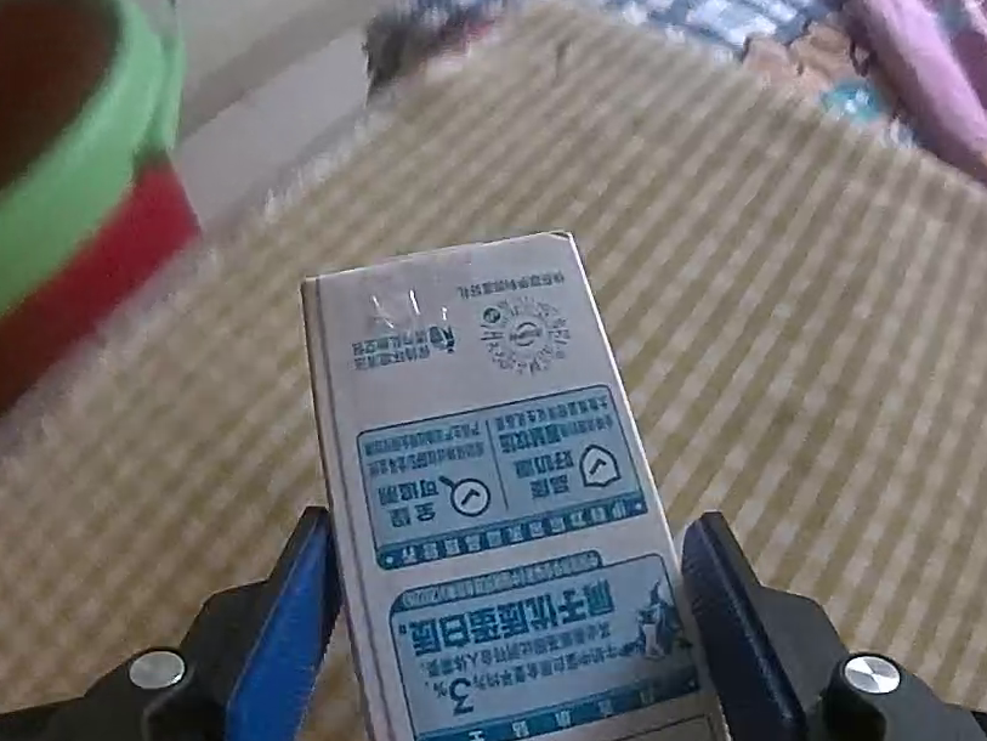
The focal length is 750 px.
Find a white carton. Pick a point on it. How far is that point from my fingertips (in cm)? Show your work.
Where the fingertips would meet: at (516, 552), depth ≈ 12.9 cm
White carton: at (546, 724), depth ≈ 9.1 cm
Forward = object depth - fingertip depth = 9.1 - 12.9 = -3.8 cm
Right of the fingertips ≈ 0.4 cm
Down from the fingertips ≈ 1.4 cm
Straight-line distance = √(forward² + right² + down²) = √((-3.8)² + 0.4² + 1.4²) = 4.1 cm
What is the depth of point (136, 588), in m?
0.17
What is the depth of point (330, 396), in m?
0.11
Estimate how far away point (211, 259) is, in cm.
22.7
